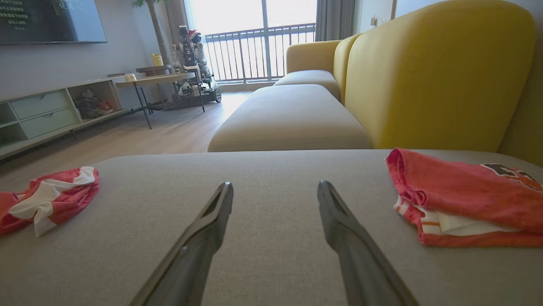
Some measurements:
Estimate the camera's range to the surface at 128,104. Report lengths in centimeters.
=> 254.3
is the surface at 394,61 more distant from the lens than the surface at 206,33
Return a boolean.
=> false
Between the surface at 464,296 and the surface at 297,14, which is further from where the shot was taken?
=> surface at 297,14
the depth at the surface at 469,207? Report lengths in centimeters.
=> 22.4
Please give distance of the surface at 128,104 from the surface at 394,61. Report lengths in centimeters.
=> 284.6
